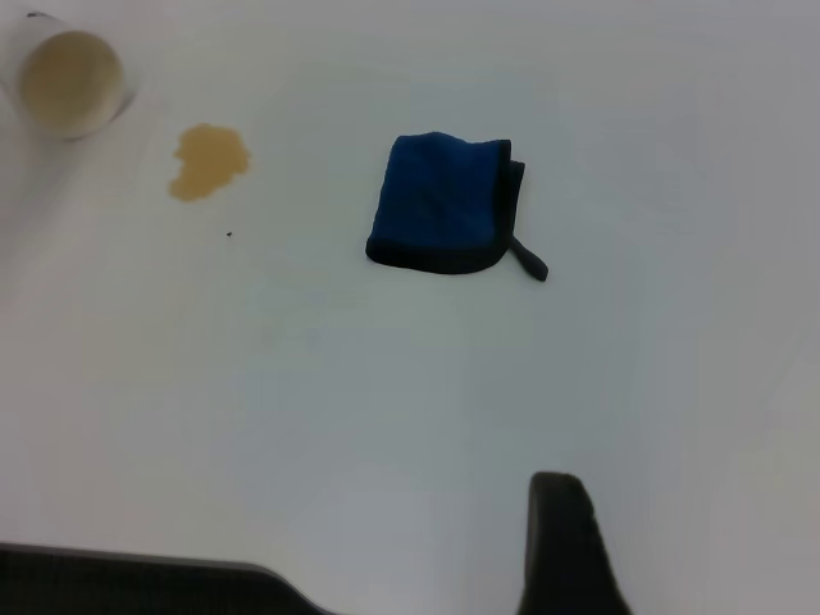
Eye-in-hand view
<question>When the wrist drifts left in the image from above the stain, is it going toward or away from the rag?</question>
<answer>away from</answer>
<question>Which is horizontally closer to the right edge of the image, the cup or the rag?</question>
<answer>the rag</answer>
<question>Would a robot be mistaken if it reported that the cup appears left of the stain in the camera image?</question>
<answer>no</answer>
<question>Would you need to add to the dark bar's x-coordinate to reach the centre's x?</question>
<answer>yes</answer>
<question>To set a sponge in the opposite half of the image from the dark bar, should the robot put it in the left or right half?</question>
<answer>right</answer>
